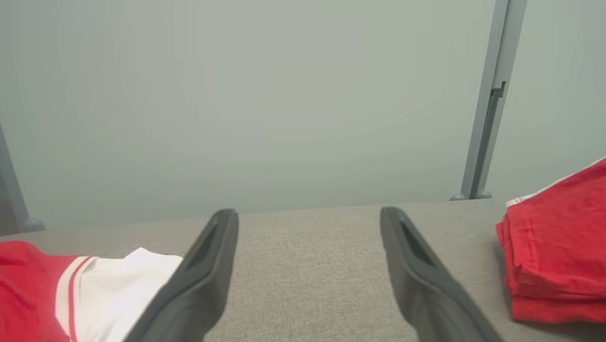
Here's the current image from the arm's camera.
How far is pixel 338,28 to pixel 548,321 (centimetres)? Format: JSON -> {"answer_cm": 57.7}
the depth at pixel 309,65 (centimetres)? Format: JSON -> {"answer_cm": 69.2}
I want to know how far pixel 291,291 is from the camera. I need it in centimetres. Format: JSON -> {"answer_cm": 30.4}
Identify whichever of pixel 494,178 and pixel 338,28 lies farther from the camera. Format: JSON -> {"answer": "pixel 494,178"}
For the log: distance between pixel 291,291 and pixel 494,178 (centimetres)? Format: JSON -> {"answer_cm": 71.8}
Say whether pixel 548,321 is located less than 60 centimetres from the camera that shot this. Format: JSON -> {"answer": true}
